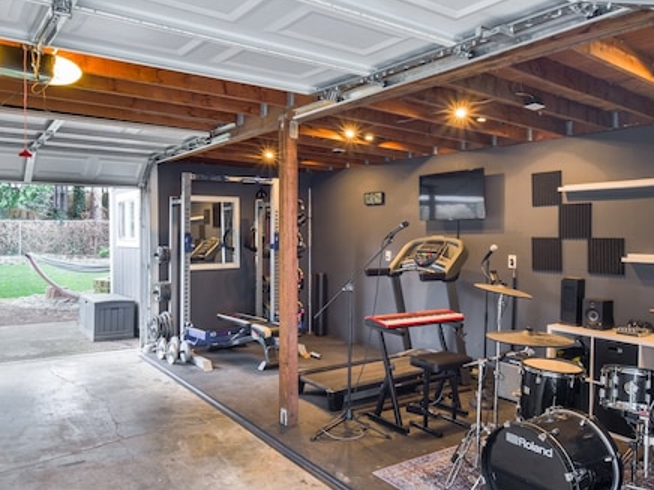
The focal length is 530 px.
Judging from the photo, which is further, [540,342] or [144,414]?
[144,414]

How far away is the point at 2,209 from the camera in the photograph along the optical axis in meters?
13.8

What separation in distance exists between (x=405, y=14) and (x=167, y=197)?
546cm

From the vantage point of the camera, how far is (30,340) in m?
7.84

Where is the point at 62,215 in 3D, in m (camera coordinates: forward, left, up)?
(14.16, 6.94, 0.79)

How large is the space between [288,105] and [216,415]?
2.63 m

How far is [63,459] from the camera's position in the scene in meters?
3.65

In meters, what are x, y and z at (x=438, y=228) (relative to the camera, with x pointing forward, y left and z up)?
(6.11, -1.31, 0.19)

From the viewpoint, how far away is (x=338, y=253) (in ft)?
25.3

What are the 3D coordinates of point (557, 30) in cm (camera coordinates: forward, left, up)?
(213, -95, 88)

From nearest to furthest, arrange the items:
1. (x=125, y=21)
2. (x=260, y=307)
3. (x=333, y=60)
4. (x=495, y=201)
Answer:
(x=125, y=21), (x=333, y=60), (x=495, y=201), (x=260, y=307)

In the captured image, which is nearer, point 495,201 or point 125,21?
point 125,21

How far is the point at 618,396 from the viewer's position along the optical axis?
2.83 m

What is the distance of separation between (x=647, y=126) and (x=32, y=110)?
4.88 m

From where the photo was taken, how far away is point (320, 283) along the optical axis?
7.91 metres

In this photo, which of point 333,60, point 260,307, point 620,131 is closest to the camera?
point 333,60

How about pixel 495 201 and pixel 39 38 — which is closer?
pixel 39 38

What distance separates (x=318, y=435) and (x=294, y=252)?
1.37 metres

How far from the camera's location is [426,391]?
4057 millimetres

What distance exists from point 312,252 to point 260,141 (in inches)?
106

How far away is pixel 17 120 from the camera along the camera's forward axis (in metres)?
4.76

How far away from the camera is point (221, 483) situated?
3.28 m

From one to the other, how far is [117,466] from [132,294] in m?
5.22
